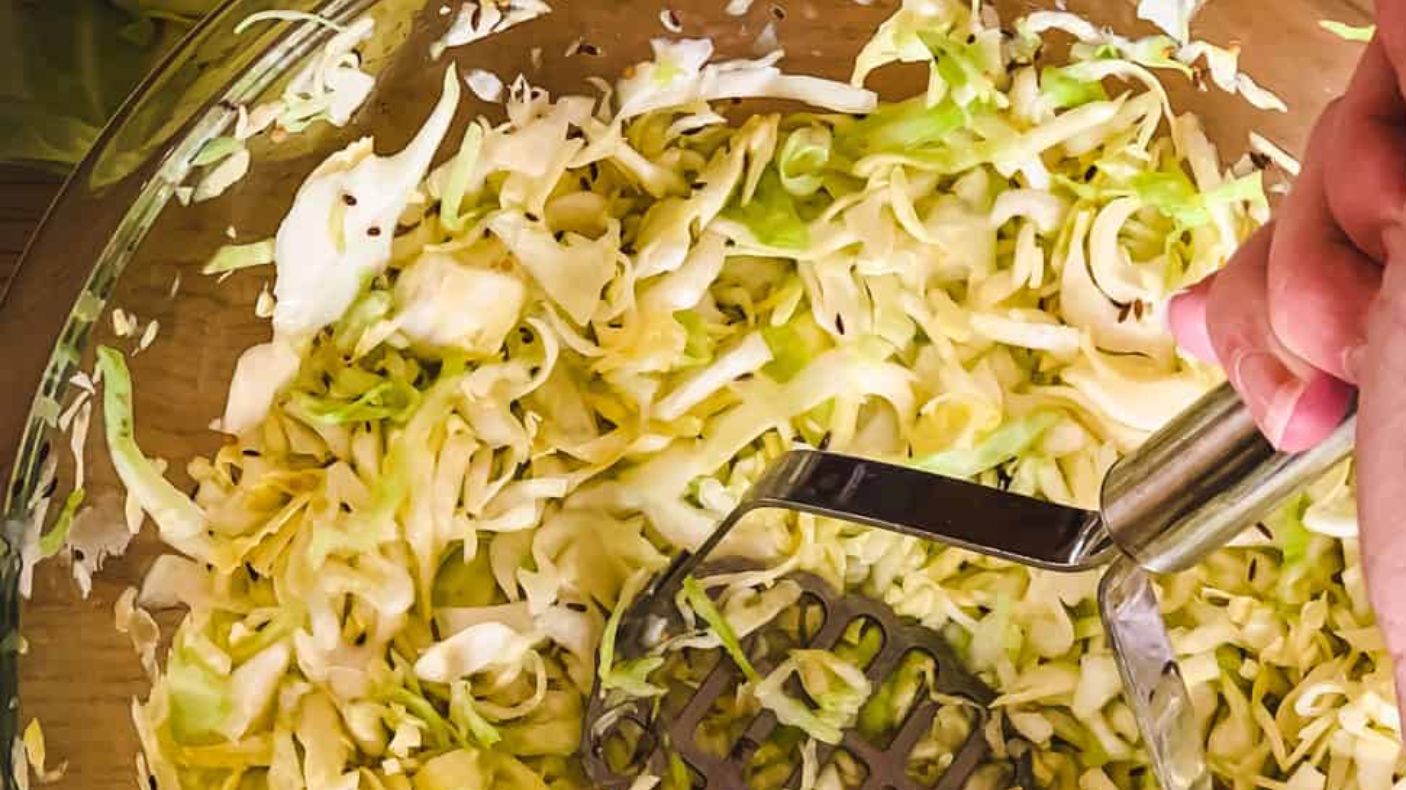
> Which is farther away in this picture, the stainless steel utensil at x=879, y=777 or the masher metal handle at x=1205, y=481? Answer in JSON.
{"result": "stainless steel utensil"}
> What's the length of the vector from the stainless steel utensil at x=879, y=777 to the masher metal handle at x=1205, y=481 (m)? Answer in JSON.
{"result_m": 0.100}
